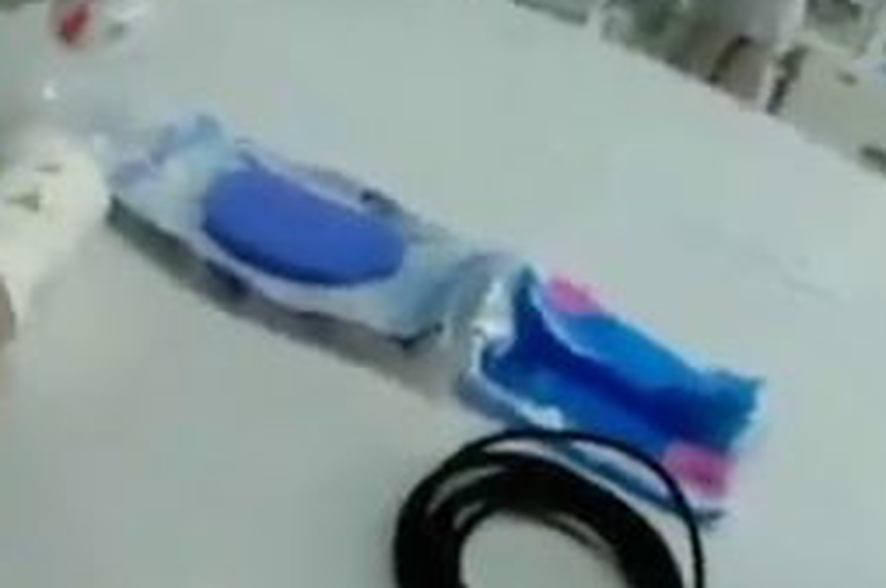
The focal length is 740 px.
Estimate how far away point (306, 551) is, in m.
0.224
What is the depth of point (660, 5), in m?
2.952
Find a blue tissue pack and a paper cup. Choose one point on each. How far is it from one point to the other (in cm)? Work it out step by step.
Blue tissue pack: at (558, 362), depth: about 32.9 cm
Paper cup: at (29, 197), depth: about 22.4 cm
Difference in the image plane: about 20.9 cm
Depth difference = 32.9 - 22.4 = 10.5 cm
Straight-line distance = sqrt(difference in the image plane^2 + depth difference^2) = sqrt(20.9^2 + 10.5^2) = 23.4 cm
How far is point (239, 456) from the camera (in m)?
0.243
